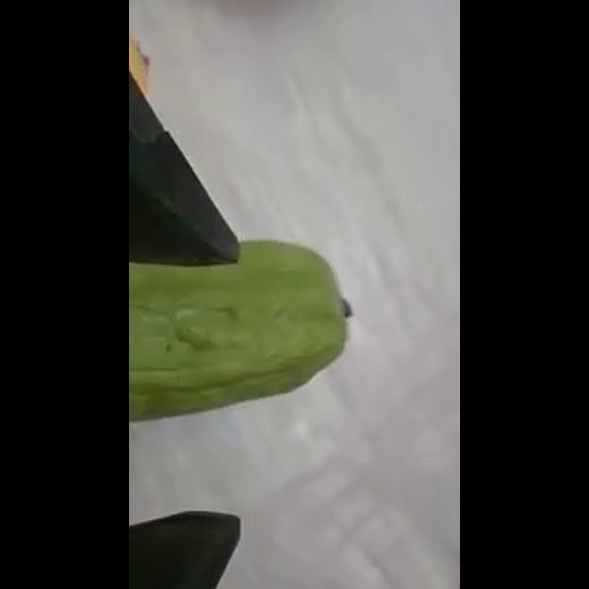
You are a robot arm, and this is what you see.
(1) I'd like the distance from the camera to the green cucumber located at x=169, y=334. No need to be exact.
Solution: approx. 14 centimetres
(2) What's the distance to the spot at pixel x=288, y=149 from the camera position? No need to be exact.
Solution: approx. 21 centimetres
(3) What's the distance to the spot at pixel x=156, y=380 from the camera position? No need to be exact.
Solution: approx. 14 centimetres
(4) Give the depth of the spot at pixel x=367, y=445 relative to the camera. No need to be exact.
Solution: approx. 22 centimetres
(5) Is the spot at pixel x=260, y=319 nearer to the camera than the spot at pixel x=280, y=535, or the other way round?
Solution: the spot at pixel x=260, y=319
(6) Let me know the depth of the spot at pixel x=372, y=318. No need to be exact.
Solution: approx. 22 centimetres
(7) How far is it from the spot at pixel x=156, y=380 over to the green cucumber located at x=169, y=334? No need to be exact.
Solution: approx. 1 centimetre
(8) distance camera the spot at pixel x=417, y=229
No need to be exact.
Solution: approx. 22 centimetres
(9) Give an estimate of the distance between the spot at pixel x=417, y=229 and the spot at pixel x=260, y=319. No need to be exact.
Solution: approx. 10 centimetres
